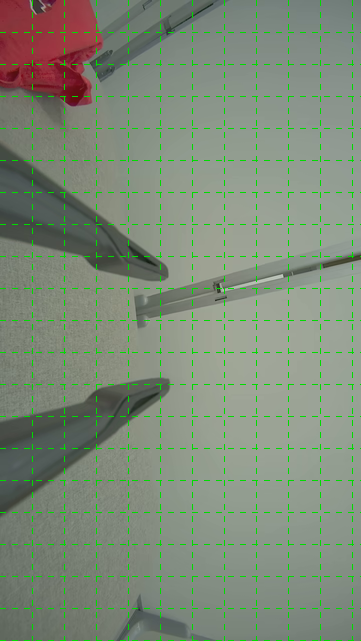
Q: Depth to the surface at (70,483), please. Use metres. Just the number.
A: 0.284
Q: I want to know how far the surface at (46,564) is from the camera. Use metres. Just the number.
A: 0.240
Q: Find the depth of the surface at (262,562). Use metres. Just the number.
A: 0.619
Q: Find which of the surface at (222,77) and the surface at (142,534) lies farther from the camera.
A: surface at (222,77)
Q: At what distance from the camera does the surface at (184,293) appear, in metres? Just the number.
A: 0.780
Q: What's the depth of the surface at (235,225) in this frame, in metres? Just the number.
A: 0.737
